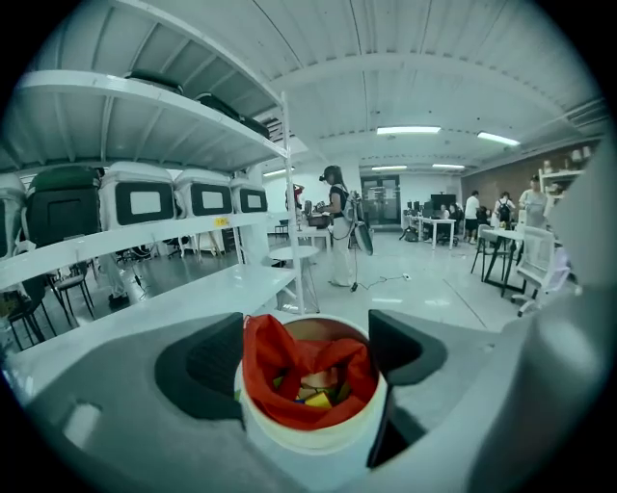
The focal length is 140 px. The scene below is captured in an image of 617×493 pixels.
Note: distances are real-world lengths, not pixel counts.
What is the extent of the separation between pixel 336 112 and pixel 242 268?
9.776ft

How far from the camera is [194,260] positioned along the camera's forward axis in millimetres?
2716

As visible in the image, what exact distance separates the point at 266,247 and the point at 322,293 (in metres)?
0.963

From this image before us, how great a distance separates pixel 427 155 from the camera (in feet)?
11.731

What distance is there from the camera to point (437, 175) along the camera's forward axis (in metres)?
4.035

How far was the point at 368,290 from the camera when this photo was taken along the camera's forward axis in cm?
177.8

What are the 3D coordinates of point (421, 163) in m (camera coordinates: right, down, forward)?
(3.957, -2.782, 3.904)

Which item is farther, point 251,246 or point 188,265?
point 188,265

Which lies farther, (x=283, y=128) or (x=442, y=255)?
(x=442, y=255)

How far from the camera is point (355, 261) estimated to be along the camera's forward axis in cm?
281.7

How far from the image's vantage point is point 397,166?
4.090 metres

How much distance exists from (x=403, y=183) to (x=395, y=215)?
1.210 metres

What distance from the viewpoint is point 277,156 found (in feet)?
2.868

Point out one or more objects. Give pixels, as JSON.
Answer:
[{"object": "container", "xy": [317, 438]}]

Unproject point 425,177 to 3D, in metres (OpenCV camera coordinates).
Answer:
(4.300, -2.396, 4.185)

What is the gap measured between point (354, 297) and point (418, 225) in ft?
13.579

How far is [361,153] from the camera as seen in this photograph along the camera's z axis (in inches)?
153.79

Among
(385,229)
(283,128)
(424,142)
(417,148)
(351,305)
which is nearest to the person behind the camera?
(283,128)
